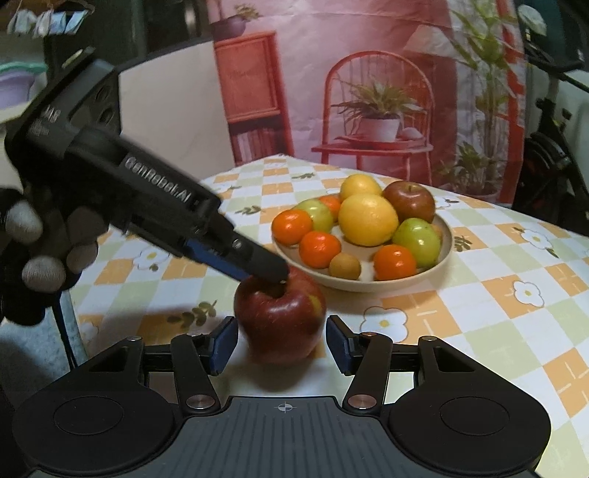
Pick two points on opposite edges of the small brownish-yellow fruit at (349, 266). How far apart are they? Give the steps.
Actual span ≈ 2.8 cm
Edge pixels: (330, 262), (361, 269)
Span in pixels = sqrt((361 - 330)^2 + (269 - 262)^2) = 32 px
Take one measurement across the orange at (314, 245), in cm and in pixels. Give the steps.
Actual span ≈ 3.4 cm
Edge pixels: (303, 236), (331, 259)
Span in pixels = sqrt((331 - 303)^2 + (259 - 236)^2) = 36 px
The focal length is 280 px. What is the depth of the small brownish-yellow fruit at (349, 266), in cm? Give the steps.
Distance from the camera = focal length * actual span / span in pixels = 280 * 2.8 / 32 = 24.5 cm
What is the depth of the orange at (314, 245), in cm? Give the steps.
Distance from the camera = focal length * actual span / span in pixels = 280 * 3.4 / 36 = 26.4 cm
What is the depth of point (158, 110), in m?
1.075
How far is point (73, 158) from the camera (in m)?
0.095
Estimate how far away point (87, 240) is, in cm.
13.7
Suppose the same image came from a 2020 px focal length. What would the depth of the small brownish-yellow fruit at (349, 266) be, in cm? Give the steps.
Distance from the camera = focal length * actual span / span in pixels = 2020 * 2.8 / 32 = 176.8 cm
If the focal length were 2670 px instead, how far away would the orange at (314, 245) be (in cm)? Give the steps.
Distance from the camera = focal length * actual span / span in pixels = 2670 * 3.4 / 36 = 252.2 cm
